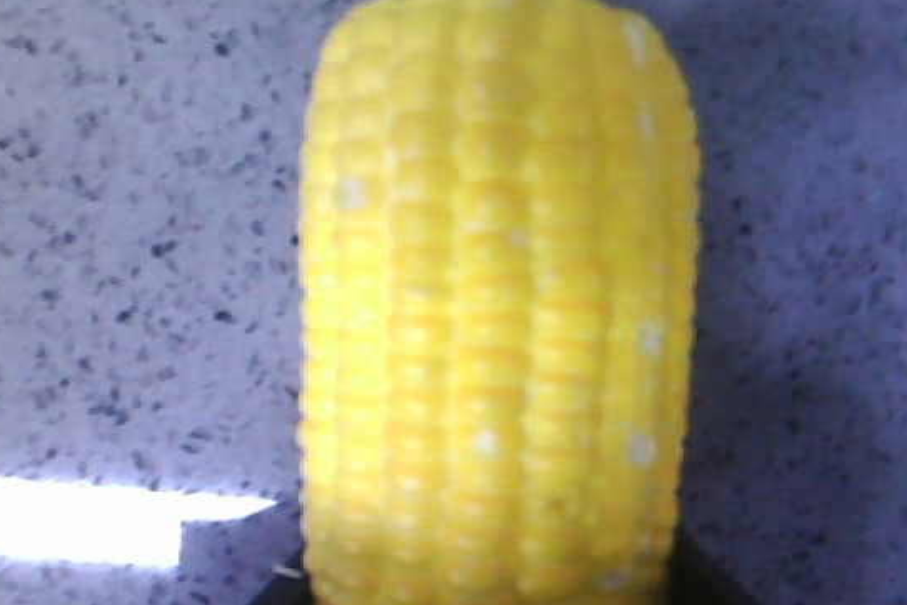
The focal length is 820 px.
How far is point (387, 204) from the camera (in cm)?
8.6
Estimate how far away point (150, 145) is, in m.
0.133
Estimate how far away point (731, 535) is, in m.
0.140
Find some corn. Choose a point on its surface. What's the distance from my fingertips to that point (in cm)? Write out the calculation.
Where the fingertips would meet: pixel (501, 600), depth ~ 11.7 cm
Corn: pixel (502, 160), depth ~ 8.4 cm
Ahead = object depth - fingertip depth = 8.4 - 11.7 = -3.3 cm
Right of the fingertips ~ -0.1 cm
Down from the fingertips ~ -5.4 cm
Straight-line distance = sqrt(ahead**2 + right**2 + down**2) = sqrt((-3.3)**2 + (-0.1)**2 + (-5.4)**2) = 6.3 cm
